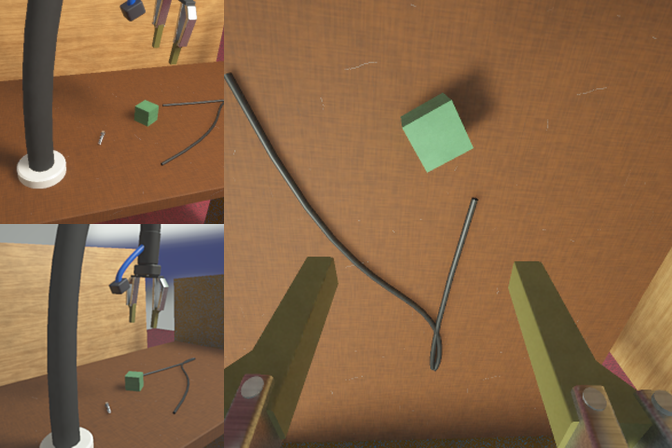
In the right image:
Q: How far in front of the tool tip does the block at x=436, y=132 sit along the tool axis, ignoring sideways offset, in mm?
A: around 138 millimetres
